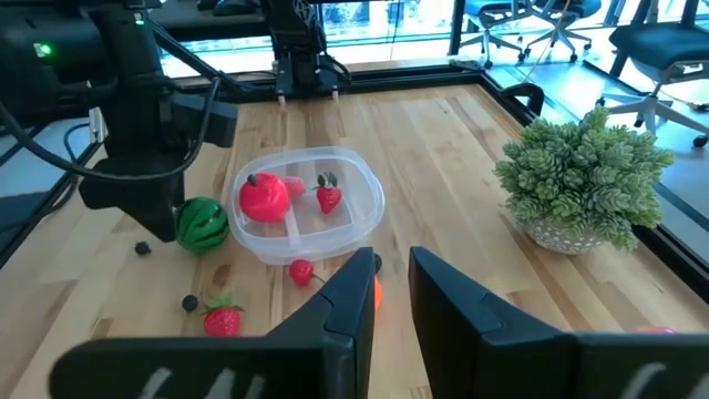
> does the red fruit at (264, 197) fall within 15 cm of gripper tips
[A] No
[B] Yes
[A] No
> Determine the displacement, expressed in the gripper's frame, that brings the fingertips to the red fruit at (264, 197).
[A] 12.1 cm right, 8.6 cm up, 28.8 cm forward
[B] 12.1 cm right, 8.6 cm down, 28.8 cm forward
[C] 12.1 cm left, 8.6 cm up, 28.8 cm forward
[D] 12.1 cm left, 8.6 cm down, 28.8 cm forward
[D] 12.1 cm left, 8.6 cm down, 28.8 cm forward
